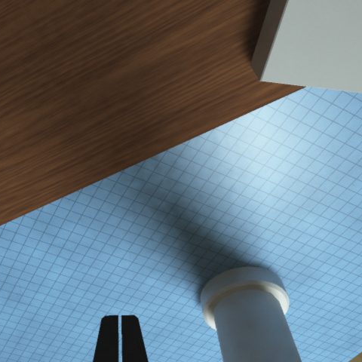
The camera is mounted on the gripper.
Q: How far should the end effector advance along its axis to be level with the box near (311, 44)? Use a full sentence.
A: The approach depth from the fingertips to the box is about 22.4 centimeters.
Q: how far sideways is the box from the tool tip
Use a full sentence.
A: I need to move sideways to line up with the box, and the move is 12.9 centimeters right.
